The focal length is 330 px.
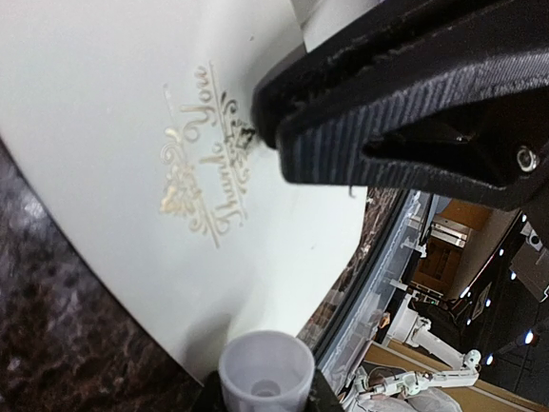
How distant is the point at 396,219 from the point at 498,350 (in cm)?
495.4

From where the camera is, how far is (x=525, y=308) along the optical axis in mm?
3576

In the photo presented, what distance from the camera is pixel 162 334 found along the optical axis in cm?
6.2

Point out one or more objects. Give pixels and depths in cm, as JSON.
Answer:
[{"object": "small tube", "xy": [266, 380], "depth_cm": 7.2}]

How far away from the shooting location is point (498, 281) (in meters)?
4.102

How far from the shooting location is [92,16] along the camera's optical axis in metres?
0.030

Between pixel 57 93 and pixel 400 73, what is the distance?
48 millimetres

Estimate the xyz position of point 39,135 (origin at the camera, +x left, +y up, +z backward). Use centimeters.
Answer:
(2.7, 0.8, -3.1)

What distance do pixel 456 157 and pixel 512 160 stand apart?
1.6 centimetres

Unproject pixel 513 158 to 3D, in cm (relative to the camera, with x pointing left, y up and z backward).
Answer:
(-6.1, 1.2, -6.8)

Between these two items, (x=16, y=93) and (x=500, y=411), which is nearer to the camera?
(x=16, y=93)

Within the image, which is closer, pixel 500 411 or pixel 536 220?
pixel 536 220

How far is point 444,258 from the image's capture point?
475.3 centimetres

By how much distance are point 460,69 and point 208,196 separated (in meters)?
0.049

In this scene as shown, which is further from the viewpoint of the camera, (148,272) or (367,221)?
(367,221)

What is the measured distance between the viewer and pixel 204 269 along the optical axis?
6.7 cm

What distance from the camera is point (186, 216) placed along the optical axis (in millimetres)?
57

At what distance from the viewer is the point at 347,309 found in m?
0.244
